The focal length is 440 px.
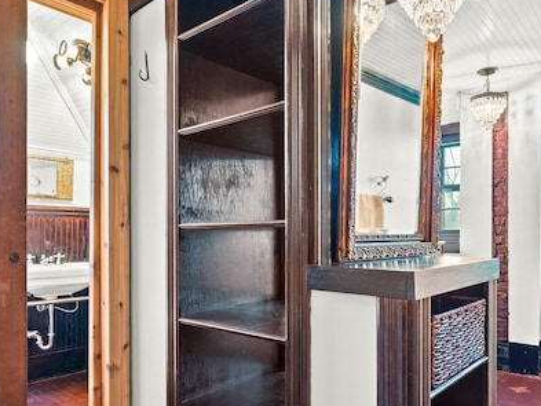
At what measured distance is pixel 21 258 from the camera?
5.50 ft

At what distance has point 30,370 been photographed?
3.36m

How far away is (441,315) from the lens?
1.28 metres

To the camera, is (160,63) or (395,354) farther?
(160,63)

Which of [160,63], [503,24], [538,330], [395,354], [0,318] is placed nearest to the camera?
[395,354]

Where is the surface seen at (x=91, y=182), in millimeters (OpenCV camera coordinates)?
(-785, -84, 1961)

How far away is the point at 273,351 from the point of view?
2.13 metres

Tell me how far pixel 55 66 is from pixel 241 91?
172 centimetres

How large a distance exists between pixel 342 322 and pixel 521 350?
331 centimetres

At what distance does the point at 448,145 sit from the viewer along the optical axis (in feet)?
14.0

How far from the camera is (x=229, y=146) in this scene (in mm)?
1995

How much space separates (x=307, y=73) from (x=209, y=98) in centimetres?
70

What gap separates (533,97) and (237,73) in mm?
3003

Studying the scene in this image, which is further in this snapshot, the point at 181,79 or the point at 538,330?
the point at 538,330

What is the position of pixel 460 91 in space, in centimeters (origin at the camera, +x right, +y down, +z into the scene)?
(178, -103, 427)

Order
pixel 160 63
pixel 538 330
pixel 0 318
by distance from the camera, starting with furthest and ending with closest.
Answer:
pixel 538 330 → pixel 160 63 → pixel 0 318

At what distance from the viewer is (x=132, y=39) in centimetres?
206

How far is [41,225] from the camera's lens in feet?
11.7

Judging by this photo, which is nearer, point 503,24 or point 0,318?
point 0,318

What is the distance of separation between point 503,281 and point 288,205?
11.0ft

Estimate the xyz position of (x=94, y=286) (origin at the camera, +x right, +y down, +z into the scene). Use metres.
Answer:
(-0.77, 0.37, 1.90)

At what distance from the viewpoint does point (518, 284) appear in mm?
3841

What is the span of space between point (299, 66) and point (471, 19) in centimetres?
212
